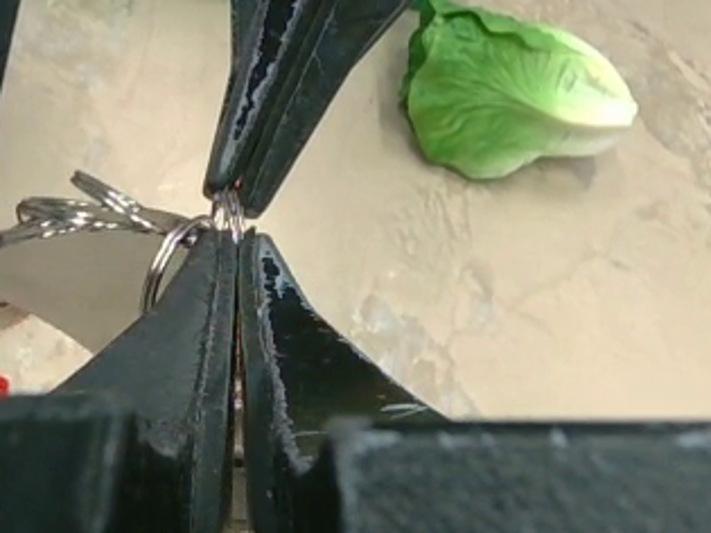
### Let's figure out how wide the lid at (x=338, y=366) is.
Not found.

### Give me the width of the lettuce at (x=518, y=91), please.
7 inches.

